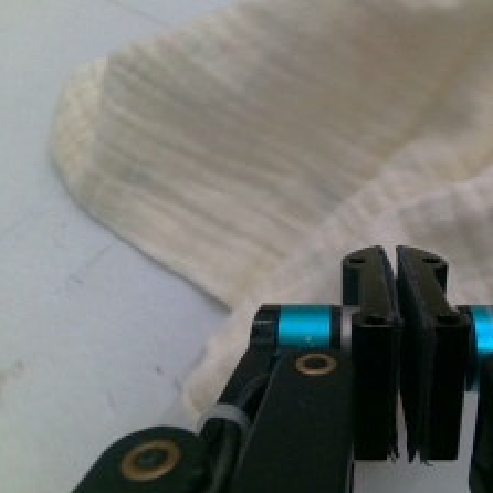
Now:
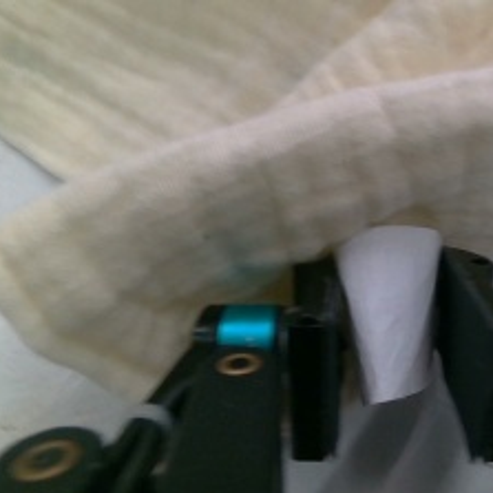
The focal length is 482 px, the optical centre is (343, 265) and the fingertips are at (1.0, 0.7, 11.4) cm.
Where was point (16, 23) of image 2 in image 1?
[131, 158]
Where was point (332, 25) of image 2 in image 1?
[349, 158]
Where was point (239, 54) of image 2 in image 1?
[285, 175]
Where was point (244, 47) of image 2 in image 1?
[288, 171]
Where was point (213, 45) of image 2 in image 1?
[266, 169]
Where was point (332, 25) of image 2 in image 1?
[349, 158]
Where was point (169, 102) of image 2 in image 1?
[234, 207]
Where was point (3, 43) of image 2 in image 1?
[120, 171]
